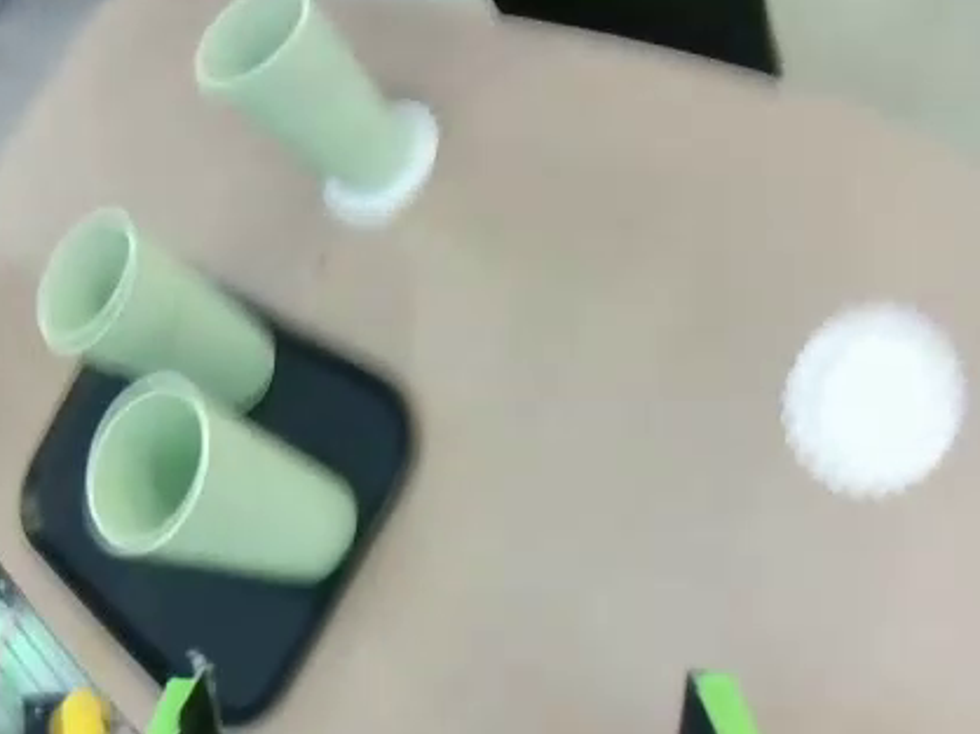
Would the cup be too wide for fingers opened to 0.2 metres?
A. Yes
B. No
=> B
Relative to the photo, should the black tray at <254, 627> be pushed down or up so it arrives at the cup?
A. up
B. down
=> A
